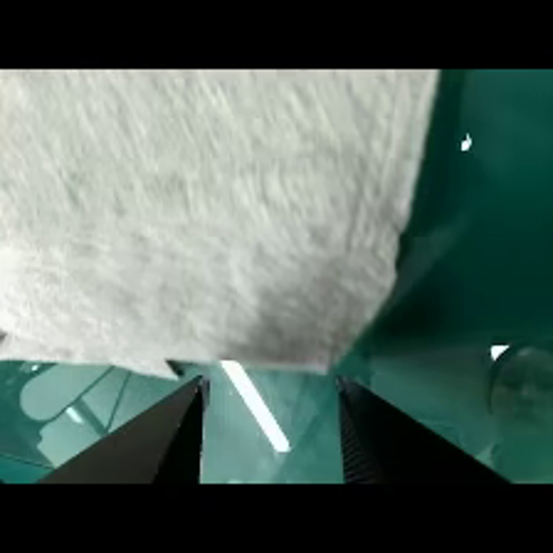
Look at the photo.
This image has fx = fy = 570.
(1) Please verify whether the lens is less than 40 cm from the point at x=457, y=344. (Y/N)
Solution: Y
(2) What's nearer the camera in this picture, the point at x=455, y=260 or the point at x=374, y=460?
Solution: Between the point at x=455, y=260 and the point at x=374, y=460, the one more in the foreground is the point at x=374, y=460.
(3) How much distance lies between the point at x=440, y=253 and the point at x=455, y=260, point to point, in centimeters?
Solution: As the crow flies, the point at x=440, y=253 to the point at x=455, y=260 is 0.4 cm.
(4) Can you estimate how far the point at x=428, y=151 is from the point at x=512, y=290, in centimeters?
Solution: Straight-line distance, the point at x=512, y=290 to the point at x=428, y=151: 4.4 cm.
(5) Checking: how far is the point at x=374, y=460 from the point at x=457, y=344, in centimeters?
Solution: The real-world distance between the point at x=374, y=460 and the point at x=457, y=344 is approximately 5.8 cm.
(6) In this picture, how far from the camera is the point at x=512, y=290, in centimeters?
Solution: Measured from the camera, the point at x=512, y=290 is 15.1 cm away.
(7) For this image, determine the depth of the point at x=440, y=253. In centimeters, please.
Solution: The range from the camera to the point at x=440, y=253 is 15.4 cm.
